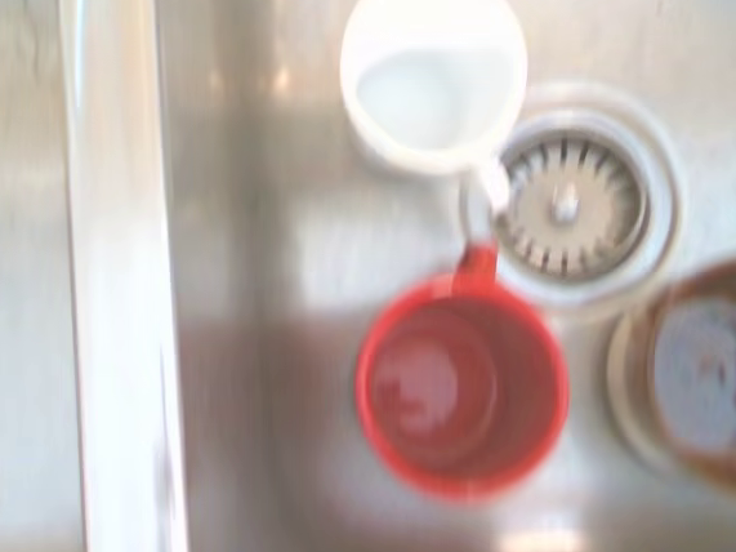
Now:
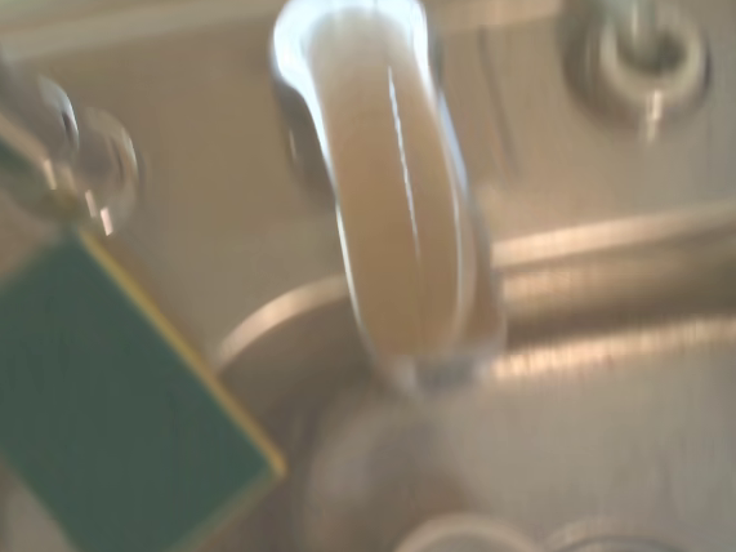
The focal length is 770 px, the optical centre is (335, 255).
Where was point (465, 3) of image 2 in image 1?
out of view
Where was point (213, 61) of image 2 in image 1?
out of view
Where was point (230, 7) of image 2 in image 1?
out of view
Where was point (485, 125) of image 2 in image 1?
out of view
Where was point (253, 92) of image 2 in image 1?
out of view
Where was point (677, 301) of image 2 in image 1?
out of view
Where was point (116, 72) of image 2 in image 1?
out of view
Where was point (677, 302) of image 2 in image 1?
out of view
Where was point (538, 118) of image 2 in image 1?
out of view
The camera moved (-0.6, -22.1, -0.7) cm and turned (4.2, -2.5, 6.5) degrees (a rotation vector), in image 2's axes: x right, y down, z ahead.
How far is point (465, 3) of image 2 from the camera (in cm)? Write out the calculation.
Match in image 1: out of view, so can't triangulate
Depth by eye ≈ 30.2 cm
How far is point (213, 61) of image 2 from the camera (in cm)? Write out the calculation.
Match in image 1: out of view, so can't triangulate
Depth by eye ≈ 30.1 cm
